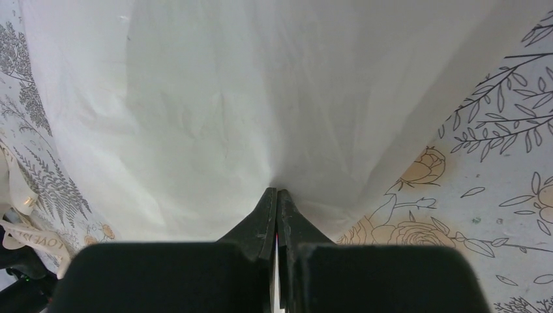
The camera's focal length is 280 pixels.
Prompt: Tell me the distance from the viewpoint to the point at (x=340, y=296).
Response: About 3.0 centimetres

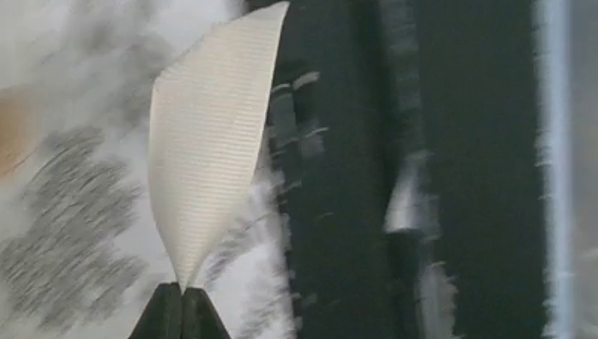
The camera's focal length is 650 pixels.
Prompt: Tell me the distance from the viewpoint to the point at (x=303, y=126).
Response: About 26.6 centimetres

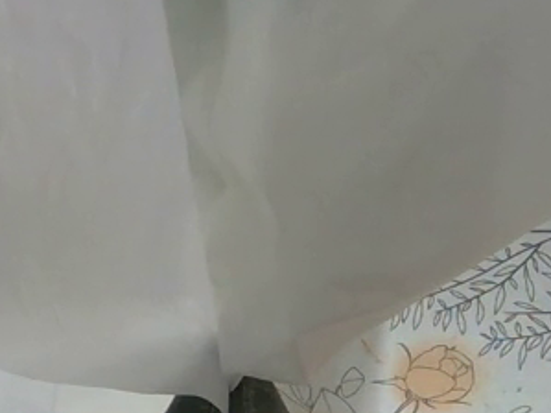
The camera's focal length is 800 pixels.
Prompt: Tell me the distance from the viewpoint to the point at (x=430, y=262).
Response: About 19.4 centimetres

